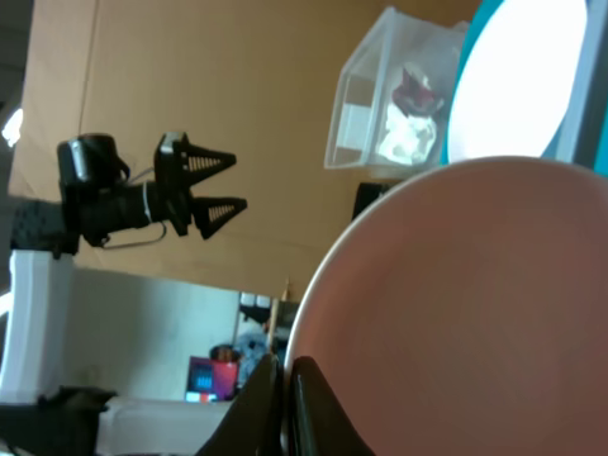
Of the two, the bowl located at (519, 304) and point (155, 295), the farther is point (155, 295).
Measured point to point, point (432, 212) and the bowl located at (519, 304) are 4.4 cm apart.
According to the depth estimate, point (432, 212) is 11.8 cm from the camera.
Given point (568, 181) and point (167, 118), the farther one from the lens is point (167, 118).
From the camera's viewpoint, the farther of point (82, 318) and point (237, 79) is point (82, 318).
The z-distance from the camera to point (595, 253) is 12.2 cm.
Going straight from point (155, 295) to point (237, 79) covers 311.1 cm.
